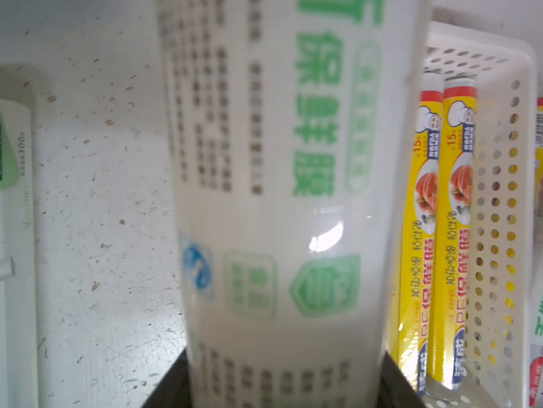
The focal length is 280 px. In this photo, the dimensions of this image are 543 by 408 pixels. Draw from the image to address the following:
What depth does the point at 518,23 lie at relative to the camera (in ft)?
1.043

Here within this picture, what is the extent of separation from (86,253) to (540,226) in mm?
475

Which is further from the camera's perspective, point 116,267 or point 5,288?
point 116,267

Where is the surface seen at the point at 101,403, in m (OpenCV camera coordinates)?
(-0.147, 0.161, 0.254)

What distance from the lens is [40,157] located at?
0.771ft

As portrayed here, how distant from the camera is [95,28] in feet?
0.778

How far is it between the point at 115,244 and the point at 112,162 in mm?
66

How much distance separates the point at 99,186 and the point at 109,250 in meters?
0.053

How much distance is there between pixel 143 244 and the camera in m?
0.253

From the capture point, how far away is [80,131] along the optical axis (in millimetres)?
239

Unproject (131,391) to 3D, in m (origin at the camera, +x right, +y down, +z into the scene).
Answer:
(-0.123, 0.155, 0.258)

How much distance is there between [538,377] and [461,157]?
0.248m

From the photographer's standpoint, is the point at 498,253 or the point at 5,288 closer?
the point at 5,288

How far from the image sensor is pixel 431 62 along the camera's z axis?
0.249 metres

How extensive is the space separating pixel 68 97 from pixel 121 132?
0.047 metres

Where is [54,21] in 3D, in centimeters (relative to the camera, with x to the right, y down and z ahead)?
(-17.7, -14.0, 23.1)

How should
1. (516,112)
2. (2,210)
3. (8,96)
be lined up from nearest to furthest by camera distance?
(2,210)
(8,96)
(516,112)

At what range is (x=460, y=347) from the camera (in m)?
0.279

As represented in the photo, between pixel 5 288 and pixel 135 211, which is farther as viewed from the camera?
pixel 135 211

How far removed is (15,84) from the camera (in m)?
0.229

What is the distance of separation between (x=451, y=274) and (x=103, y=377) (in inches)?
13.29

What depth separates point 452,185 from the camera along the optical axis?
0.269m

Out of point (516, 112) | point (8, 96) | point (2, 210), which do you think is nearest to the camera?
point (2, 210)
